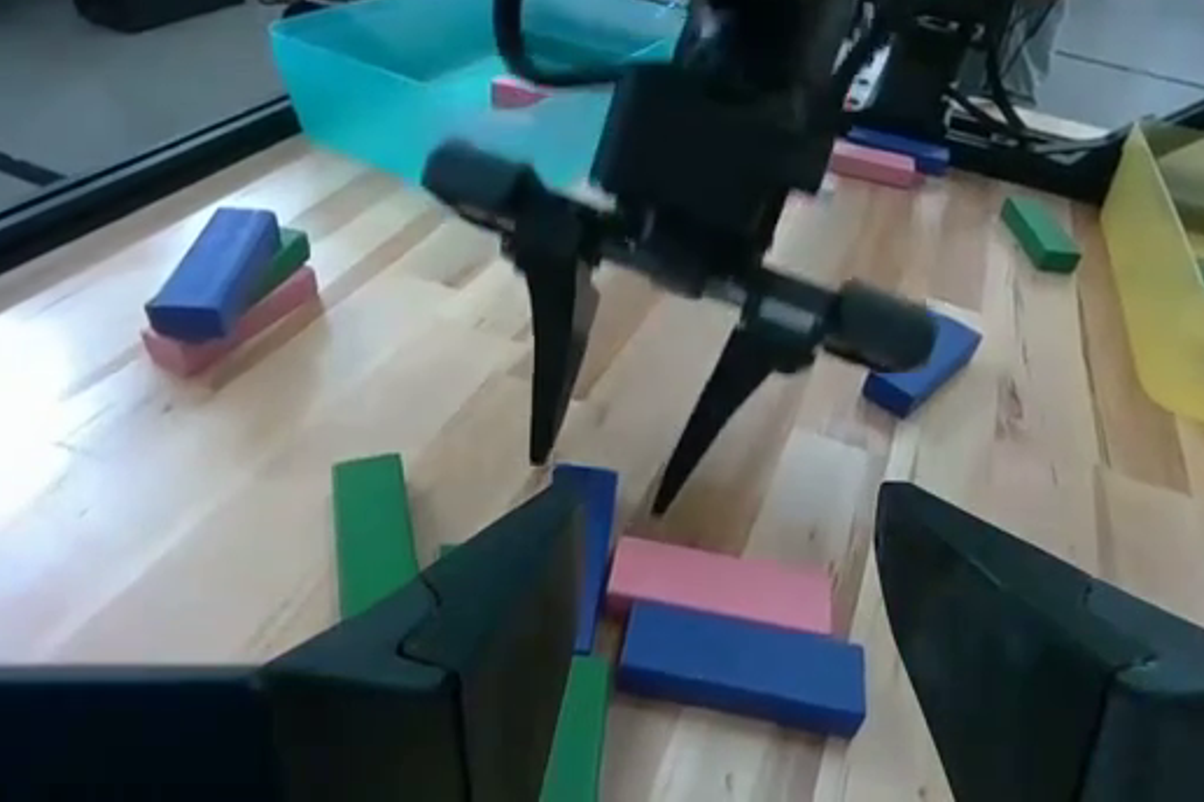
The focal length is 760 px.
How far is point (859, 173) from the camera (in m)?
0.54
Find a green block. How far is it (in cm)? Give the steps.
Position in the image: (372, 507)
Endpoints: (338, 536), (412, 532)
Span in pixels = √((412 - 338)² + (536 - 532)²) = 74 px
Actual span ≈ 2.4 cm
Depth = focal length · actual span / span in pixels = 760 · 2.4 / 74 = 24.6 cm
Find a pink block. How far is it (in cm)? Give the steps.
Position in the image: (754, 591)
Endpoints: (611, 574), (829, 595)
Span in pixels = √((829 - 611)² + (595 - 574)²) = 219 px
Actual span ≈ 7.4 cm
Depth = focal length · actual span / span in pixels = 760 · 7.4 / 219 = 25.7 cm
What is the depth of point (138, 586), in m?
0.24
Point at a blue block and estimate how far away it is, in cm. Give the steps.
Position in the image: (703, 660)
Endpoints: (625, 643), (864, 693)
Span in pixels = √((864 - 625)² + (693 - 643)²) = 244 px
Actual span ≈ 7.4 cm
Depth = focal length · actual span / span in pixels = 760 · 7.4 / 244 = 23.0 cm
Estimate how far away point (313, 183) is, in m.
0.44
